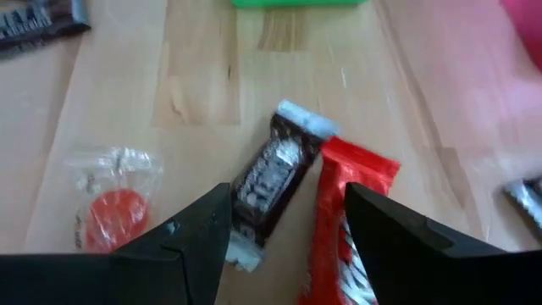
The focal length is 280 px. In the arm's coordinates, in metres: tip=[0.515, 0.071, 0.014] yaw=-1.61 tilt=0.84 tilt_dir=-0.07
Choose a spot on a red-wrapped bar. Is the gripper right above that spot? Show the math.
Red-wrapped bar: at (346, 222)
Spot straight below the gripper: (293, 204)
Offset right in the image ≈ 0.018 m
Offset up in the image ≈ -0.010 m
Image right, in the arm's axes = (cos(yaw), sin(yaw)) = (cos(-1.61), sin(-1.61)) = (-0.039, -0.999)
Image up, in the arm's axes = (-sin(yaw), cos(yaw)) = (0.999, -0.039)
Move = offset right × image right + offset up × image up = 0.018 × (-0.039, -0.999) + (-0.010) × (0.999, -0.039) = (-0.011, -0.018) m
New position = tip + move = (0.515, 0.071) + (-0.011, -0.018) = (0.504, 0.053) m
Distance to move = √((-0.011)² + (-0.018)²) = 0.021 m
Lined up (within 0.02 m)? 0.021 ≥ 0.02, so no
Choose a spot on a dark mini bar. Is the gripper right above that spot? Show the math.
Dark mini bar: at (270, 180)
Spot straight below the gripper: (293, 204)
Offset right in the image ≈ -0.009 m
Offset up in the image ≈ 0.009 m
Image right, in the arm's axes = (cos(yaw), sin(yaw)) = (cos(-1.61), sin(-1.61)) = (-0.039, -0.999)
Image up, in the arm's axes = (-sin(yaw), cos(yaw)) = (0.999, -0.039)
Move = offset right × image right + offset up × image up = -0.009 × (-0.039, -0.999) + 0.009 × (0.999, -0.039) = (0.009, 0.009) m
New position = tip + move = (0.515, 0.071) + (0.009, 0.009) = (0.524, 0.080) m
Distance to move = √(0.009² + 0.009²) = 0.013 m
Lined up (within 0.02 m)? 0.013 < 0.02, so yes
